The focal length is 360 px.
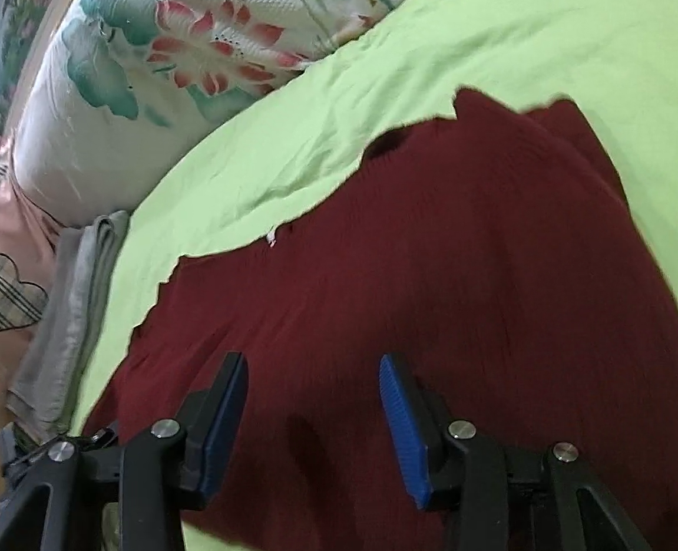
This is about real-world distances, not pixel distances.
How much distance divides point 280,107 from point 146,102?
24.1cm

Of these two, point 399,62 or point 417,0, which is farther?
point 417,0

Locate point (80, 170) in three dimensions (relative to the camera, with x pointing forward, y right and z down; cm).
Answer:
(57.1, -51.8, -21.2)

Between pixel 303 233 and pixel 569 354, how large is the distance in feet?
0.60

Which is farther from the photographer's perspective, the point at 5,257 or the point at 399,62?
the point at 5,257

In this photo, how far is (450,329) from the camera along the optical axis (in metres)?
0.14

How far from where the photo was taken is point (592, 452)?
0.08 m

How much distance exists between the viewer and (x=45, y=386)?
500 millimetres

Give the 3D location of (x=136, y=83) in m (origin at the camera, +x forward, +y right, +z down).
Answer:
(0.445, -0.313, -0.302)

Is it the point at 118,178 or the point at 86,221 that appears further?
the point at 86,221

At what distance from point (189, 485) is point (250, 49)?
0.51 meters

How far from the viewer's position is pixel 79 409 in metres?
0.47

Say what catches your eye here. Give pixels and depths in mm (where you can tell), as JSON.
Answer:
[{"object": "large floral pillow", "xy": [227, 16], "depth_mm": 382}, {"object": "sweater", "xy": [464, 293]}, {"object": "folded grey cloth", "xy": [80, 304], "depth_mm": 556}]

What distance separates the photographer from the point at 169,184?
55.8 centimetres

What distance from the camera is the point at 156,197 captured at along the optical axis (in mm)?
585

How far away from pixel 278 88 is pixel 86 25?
1.102 ft

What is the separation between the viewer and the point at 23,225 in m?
0.63

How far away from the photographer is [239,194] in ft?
1.34
